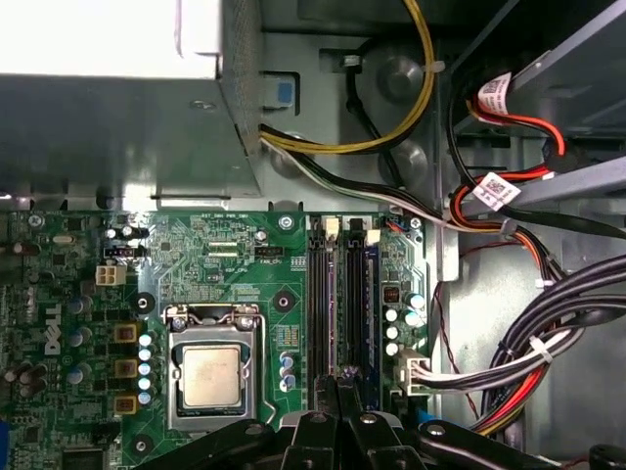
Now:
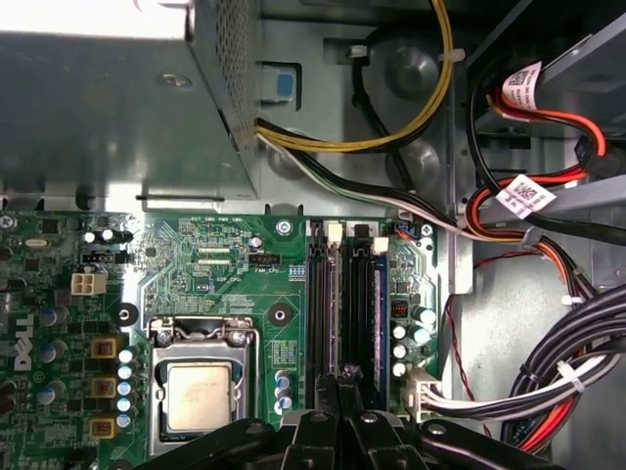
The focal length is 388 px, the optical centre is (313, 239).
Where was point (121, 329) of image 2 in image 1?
[140, 316]
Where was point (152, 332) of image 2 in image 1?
[168, 318]
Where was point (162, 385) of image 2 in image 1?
[178, 366]
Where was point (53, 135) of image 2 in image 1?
[94, 145]
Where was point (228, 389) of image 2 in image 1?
[237, 368]
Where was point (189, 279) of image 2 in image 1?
[200, 270]
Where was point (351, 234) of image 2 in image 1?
[347, 227]
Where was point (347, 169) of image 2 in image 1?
[343, 169]
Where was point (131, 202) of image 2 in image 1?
[146, 201]
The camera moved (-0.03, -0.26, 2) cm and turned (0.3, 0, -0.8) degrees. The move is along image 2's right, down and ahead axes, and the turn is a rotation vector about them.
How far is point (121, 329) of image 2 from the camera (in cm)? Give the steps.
Match in image 1: (140, 316)
Lens distortion: small
With the camera's turn undone = (140, 316) rotated by (-0.3, 0, 0.8) degrees = (139, 316)
Shift in x = 139 − 121 = 18 px
Pixels from centre = 139 − 313 = -174 px
Depth = (focal length × move right − pixels from centre × move ahead) / shift = (388 × (-0.03) − (-174) × 2) / 18 = (-11.64 − (-348)) / 18 = 336.36 / 18 = 18.7 cm
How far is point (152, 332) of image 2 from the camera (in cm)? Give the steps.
Match in image 1: (168, 318)
Lens distortion: small
With the camera's turn undone = (168, 318) rotated by (-0.3, 0, 0.8) degrees = (167, 318)
Shift in x = 167 − 152 = 15 px
Pixels from centre = 167 − 313 = -146 px
Depth = (focal length × move right − pixels from centre × move ahead) / shift = (388 × (-0.03) − (-146) × 2) / 15 = (-11.64 − (-292)) / 15 = 280.36 / 15 = 18.7 cm
